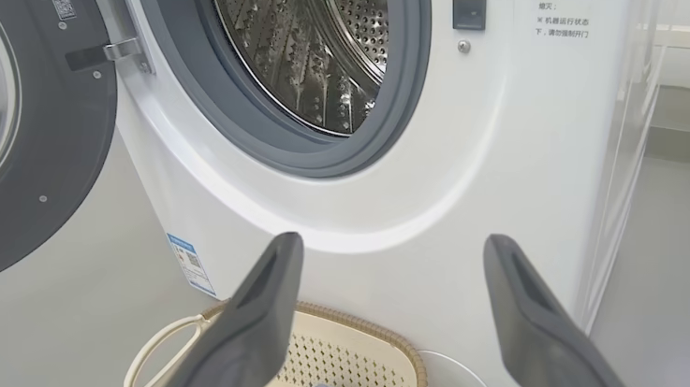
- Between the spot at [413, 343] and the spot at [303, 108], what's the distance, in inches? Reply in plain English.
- The 3D distance between the spot at [413, 343] and the spot at [303, 108] comes to 11.7 in.
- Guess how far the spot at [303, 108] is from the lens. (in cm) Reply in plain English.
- Looking through the camera, the spot at [303, 108] is about 56.2 cm away.
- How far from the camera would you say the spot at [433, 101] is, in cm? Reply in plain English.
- The spot at [433, 101] appears at a camera distance of 33.3 cm.
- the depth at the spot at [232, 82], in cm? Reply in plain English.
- The range from the camera to the spot at [232, 82] is 52.7 cm.
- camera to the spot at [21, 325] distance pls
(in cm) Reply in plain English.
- Along the camera's viewing axis, the spot at [21, 325] is 76.9 cm out.
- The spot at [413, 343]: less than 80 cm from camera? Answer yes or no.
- yes
